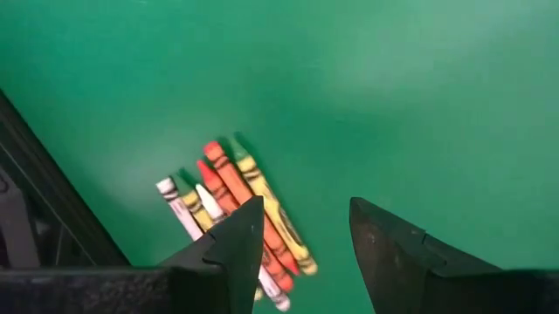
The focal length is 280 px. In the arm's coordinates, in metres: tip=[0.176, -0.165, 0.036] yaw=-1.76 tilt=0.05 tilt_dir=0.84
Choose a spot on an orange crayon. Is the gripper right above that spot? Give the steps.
Orange crayon: pixel (241, 192)
Going straight down, the gripper lands at: (305, 168)
Gap right in the picture ≈ -0.034 m
Gap up in the picture ≈ -0.011 m
Picture right, in the arm's axes = (cos(yaw), sin(yaw)) = (cos(-1.76), sin(-1.76)) = (-0.188, -0.982)
Picture up, in the arm's axes = (-sin(yaw), cos(yaw)) = (0.982, -0.188)
Move = gap right × picture right + gap up × picture up = -0.034 × (-0.188, -0.982) + (-0.011) × (0.982, -0.188) = (-0.004, 0.035) m
New position = tip + move = (0.176, -0.165) + (-0.004, 0.035) = (0.172, -0.130) m
Length of the move = √((-0.004)² + 0.035²) = 0.035 m
Lined up (within 0.02 m)? 0.035 ≥ 0.02, so no
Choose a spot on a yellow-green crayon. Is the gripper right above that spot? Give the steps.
Yellow-green crayon: pixel (253, 175)
Going straight down, the gripper lands at: (305, 168)
Gap right in the picture ≈ -0.027 m
Gap up in the picture ≈ -0.002 m
Picture right, in the arm's axes = (cos(yaw), sin(yaw)) = (cos(-1.76), sin(-1.76)) = (-0.188, -0.982)
Picture up, in the arm's axes = (-sin(yaw), cos(yaw)) = (0.982, -0.188)
Move = gap right × picture right + gap up × picture up = -0.027 × (-0.188, -0.982) + (-0.002) × (0.982, -0.188) = (0.003, 0.027) m
New position = tip + move = (0.176, -0.165) + (0.003, 0.027) = (0.179, -0.138) m
Length of the move = √(0.003² + 0.027²) = 0.027 m
Lined up (within 0.02 m)? 0.027 ≥ 0.02, so no
